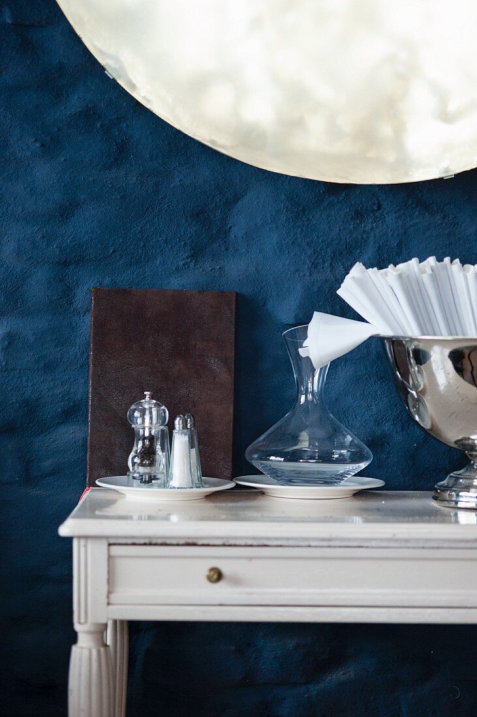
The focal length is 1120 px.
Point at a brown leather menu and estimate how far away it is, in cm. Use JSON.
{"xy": [160, 367], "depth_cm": 177.2}
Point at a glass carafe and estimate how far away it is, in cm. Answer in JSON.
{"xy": [307, 431], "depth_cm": 167.0}
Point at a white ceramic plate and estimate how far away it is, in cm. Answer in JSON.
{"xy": [308, 489], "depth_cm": 161.1}
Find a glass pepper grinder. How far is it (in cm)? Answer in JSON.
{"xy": [149, 442], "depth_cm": 165.4}
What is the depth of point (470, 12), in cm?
157.6
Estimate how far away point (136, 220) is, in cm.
180.6
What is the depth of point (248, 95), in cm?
169.4
